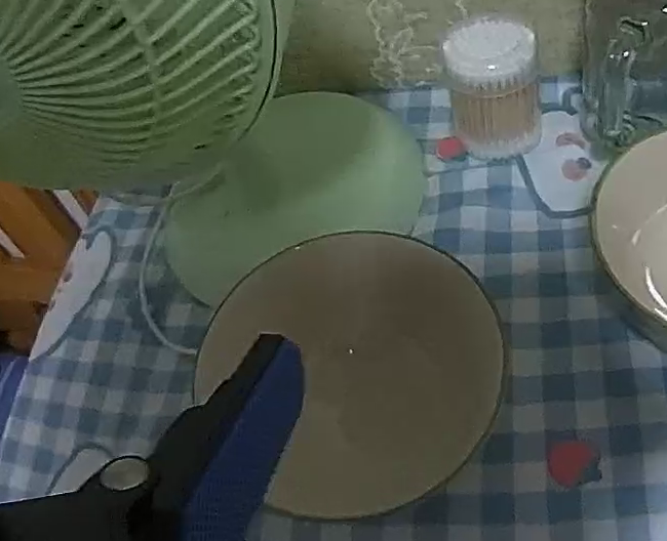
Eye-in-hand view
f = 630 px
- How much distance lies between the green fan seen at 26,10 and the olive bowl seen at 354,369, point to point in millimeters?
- Approximately 196 mm.
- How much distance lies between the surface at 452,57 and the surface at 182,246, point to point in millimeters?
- Approximately 195 mm.
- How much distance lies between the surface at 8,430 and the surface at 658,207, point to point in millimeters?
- Approximately 391 mm.
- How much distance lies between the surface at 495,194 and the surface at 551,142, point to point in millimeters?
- Approximately 54 mm.
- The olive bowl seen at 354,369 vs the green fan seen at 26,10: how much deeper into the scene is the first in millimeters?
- Approximately 127 mm.
